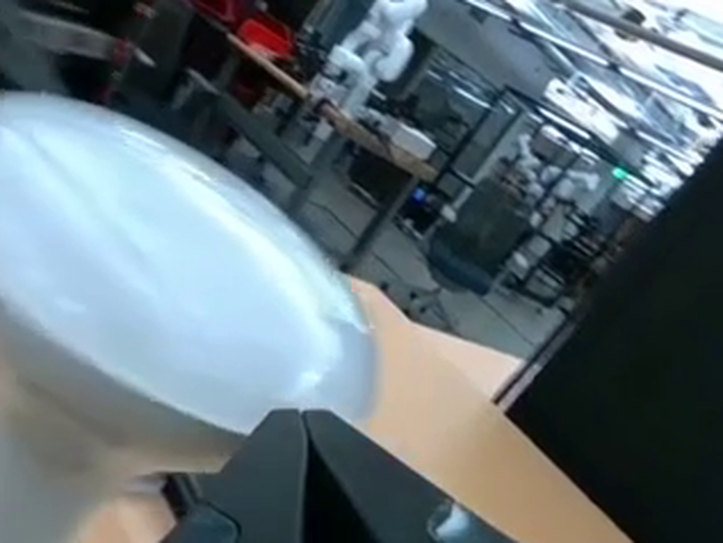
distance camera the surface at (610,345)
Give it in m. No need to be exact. around 1.2 metres
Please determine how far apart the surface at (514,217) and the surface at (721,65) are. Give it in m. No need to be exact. around 1.6 metres
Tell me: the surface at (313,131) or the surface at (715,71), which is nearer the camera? the surface at (313,131)
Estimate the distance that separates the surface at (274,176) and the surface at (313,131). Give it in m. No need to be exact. around 0.4 metres
